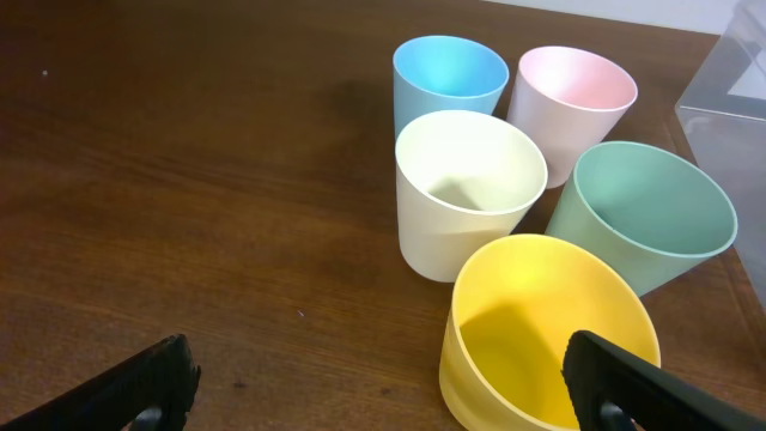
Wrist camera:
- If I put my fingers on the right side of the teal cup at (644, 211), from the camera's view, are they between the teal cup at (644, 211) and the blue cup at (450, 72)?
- no
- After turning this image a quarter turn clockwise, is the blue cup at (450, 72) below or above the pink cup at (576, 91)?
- above
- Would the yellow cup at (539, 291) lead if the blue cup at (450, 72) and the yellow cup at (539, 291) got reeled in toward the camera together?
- yes
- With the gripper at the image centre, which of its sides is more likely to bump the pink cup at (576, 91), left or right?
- right
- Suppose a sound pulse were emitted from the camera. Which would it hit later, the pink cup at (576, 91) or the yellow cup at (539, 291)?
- the pink cup
